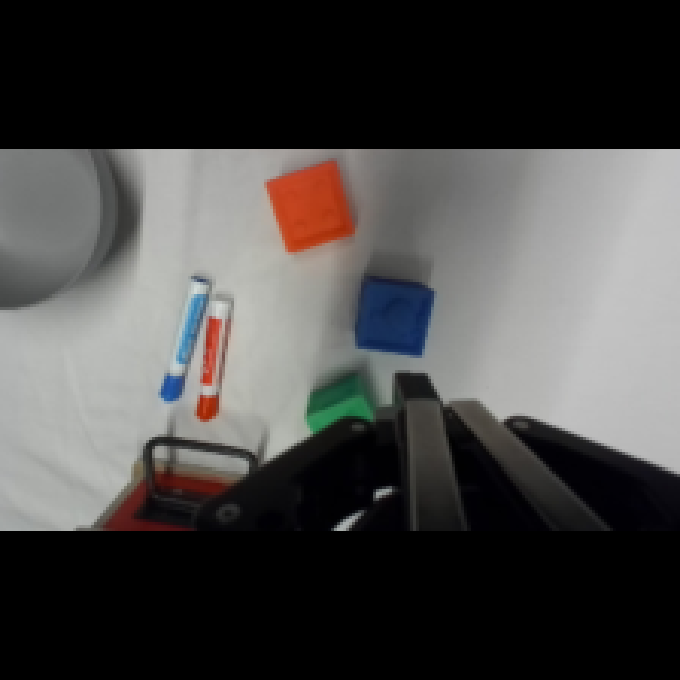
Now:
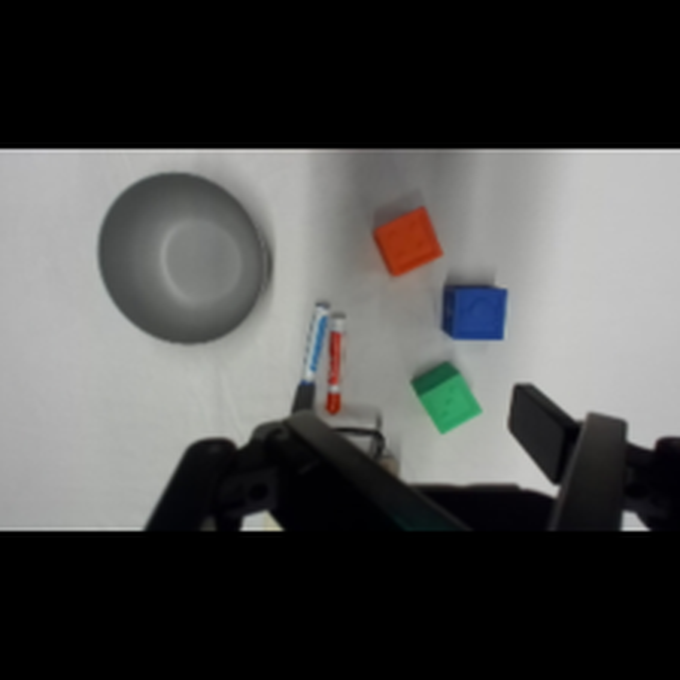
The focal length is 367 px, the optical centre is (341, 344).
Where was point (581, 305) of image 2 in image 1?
[531, 325]
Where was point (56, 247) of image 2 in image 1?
out of view
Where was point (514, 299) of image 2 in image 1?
[450, 306]
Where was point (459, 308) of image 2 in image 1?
[368, 308]
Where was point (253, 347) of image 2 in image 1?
[108, 323]
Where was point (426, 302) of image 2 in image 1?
[338, 294]
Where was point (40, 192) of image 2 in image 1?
out of view
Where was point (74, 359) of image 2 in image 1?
out of view
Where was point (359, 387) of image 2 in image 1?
[244, 391]
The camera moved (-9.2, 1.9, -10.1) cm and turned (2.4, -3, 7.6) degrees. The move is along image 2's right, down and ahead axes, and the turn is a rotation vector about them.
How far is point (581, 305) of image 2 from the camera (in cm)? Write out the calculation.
Match in image 1: (531, 325)
Lens distortion: small
With the camera's turn undone = (531, 325) rotated by (-2.4, 3, -7.6) degrees = (552, 313)
Shift in x = 552 − 581 = -29 px
Pixels from centre = 552 − 341 = 211 px
Depth = (focal length × move right − pixels from centre × move ahead) ÷ shift = (367 × (-9.2) − 211 × (-10.1)) ÷ (-29) = (-3376.4 − (-2131.1)) ÷ (-29) = -1245.3 ÷ (-29) = 42.9 cm
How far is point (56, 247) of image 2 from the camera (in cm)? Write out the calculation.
Match in image 1: out of view, so can't triangulate
Depth by eye ≈ 44.1 cm
